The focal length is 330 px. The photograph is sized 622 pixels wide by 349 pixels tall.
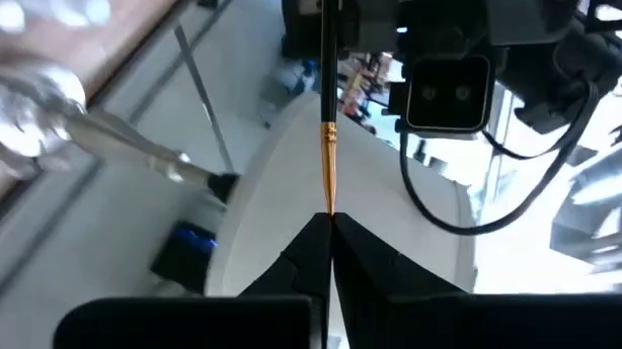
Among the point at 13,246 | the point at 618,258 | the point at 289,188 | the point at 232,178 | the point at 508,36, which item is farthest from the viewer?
the point at 618,258

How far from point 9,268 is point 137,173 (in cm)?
81.0

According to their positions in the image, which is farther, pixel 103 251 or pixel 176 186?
pixel 176 186

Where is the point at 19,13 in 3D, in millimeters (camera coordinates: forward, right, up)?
(302, -275, 152)

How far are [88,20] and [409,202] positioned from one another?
34.9 centimetres

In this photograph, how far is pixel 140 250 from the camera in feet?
8.007

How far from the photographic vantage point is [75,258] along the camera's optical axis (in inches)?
72.80

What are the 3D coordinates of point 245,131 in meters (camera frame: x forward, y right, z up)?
(3.628, -0.724, 0.483)

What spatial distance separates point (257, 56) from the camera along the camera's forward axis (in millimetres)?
3232

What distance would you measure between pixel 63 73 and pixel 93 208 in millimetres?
1722

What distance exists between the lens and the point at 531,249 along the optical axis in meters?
2.613

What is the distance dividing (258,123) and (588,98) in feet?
12.621

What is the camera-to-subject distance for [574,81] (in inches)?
8.19

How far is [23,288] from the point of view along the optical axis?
158.8 centimetres

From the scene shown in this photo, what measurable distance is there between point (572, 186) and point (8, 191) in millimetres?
3221

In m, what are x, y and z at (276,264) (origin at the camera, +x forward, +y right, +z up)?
(0.070, -0.007, -0.019)

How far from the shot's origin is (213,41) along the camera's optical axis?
240.7cm

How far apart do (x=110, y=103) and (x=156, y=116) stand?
169.7 centimetres

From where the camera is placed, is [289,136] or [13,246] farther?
[13,246]

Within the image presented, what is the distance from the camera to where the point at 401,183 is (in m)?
0.300

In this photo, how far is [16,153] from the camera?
41.9 cm

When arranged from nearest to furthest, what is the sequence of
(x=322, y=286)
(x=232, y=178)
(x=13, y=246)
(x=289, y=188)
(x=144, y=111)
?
1. (x=322, y=286)
2. (x=289, y=188)
3. (x=232, y=178)
4. (x=13, y=246)
5. (x=144, y=111)

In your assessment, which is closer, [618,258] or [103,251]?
[103,251]
